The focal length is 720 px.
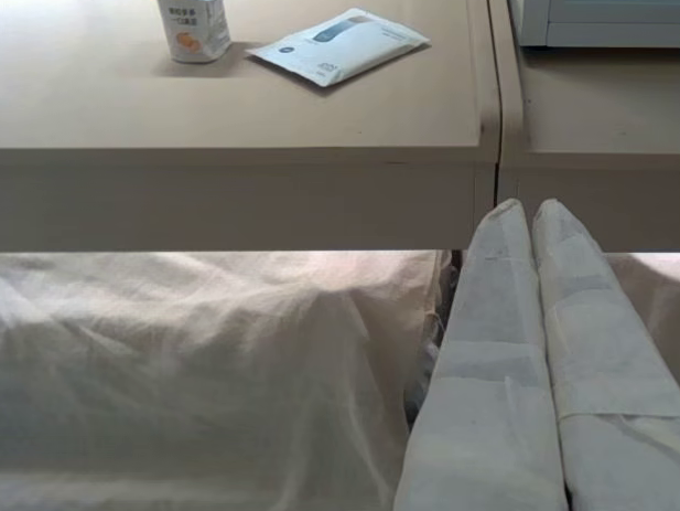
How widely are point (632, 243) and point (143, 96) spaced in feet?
1.286

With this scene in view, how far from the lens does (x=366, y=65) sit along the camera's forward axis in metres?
0.584

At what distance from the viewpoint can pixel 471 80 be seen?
56.6 cm

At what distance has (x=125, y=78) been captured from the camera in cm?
60.4

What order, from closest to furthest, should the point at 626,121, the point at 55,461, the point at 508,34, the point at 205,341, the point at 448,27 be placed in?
1. the point at 626,121
2. the point at 508,34
3. the point at 448,27
4. the point at 205,341
5. the point at 55,461

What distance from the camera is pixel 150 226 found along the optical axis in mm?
572

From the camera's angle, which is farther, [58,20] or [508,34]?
[58,20]

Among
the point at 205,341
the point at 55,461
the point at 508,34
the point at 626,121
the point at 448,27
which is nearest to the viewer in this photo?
the point at 626,121

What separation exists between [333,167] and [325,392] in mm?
370

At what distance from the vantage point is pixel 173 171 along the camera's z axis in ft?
1.755

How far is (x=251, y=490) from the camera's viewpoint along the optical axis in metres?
0.868

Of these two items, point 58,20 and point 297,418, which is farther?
point 297,418

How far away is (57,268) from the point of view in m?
0.908

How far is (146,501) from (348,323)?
0.328 metres

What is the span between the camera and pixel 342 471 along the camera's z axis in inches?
33.00

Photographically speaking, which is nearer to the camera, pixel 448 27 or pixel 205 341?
pixel 448 27

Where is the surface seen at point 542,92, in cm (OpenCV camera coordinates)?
(15.9, -12.8, 54.8)

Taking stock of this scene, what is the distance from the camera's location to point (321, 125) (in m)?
0.531

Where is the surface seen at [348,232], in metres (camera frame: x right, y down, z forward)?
(0.008, -0.017, 0.560)

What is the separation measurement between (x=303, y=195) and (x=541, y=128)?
0.181m

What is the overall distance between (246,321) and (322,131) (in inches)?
13.87

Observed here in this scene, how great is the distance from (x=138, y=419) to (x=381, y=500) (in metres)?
0.296

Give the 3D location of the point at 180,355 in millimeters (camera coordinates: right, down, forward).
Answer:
(-173, 112, 840)
